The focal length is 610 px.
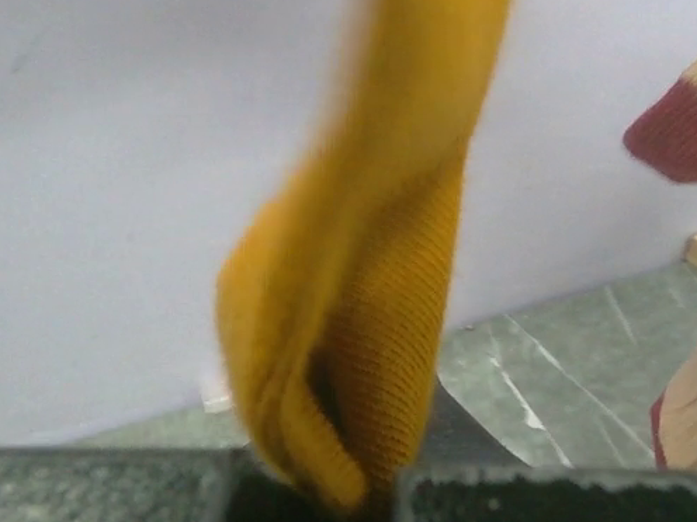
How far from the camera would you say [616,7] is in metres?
0.33

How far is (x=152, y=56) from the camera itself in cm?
27.7

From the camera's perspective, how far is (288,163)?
32.4 centimetres

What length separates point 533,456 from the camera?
34.3 cm

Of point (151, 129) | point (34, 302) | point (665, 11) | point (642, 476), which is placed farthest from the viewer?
point (665, 11)

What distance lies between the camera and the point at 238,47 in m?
0.28

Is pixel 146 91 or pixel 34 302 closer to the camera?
pixel 146 91

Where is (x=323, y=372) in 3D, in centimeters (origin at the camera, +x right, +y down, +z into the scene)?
(-0.3, 1.5, 8.5)

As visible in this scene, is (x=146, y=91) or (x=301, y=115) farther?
(x=301, y=115)

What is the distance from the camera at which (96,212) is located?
0.31 m

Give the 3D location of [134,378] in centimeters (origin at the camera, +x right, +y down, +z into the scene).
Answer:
(-12.2, 6.8, 36.5)

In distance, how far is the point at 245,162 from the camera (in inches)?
12.44

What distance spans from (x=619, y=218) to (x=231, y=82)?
11.61 inches

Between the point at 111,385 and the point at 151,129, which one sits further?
the point at 111,385

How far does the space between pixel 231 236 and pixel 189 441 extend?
125 mm

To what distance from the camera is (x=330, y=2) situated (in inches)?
11.23

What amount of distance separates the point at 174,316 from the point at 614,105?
0.977 ft

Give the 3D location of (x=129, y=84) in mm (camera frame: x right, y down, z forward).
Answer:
(-95, -77, 281)

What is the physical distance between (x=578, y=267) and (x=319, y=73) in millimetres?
255

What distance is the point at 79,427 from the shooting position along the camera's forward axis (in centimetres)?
36.9

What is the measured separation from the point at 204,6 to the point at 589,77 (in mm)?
223

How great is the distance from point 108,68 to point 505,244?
0.842 ft

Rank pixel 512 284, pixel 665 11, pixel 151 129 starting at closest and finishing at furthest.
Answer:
1. pixel 151 129
2. pixel 665 11
3. pixel 512 284
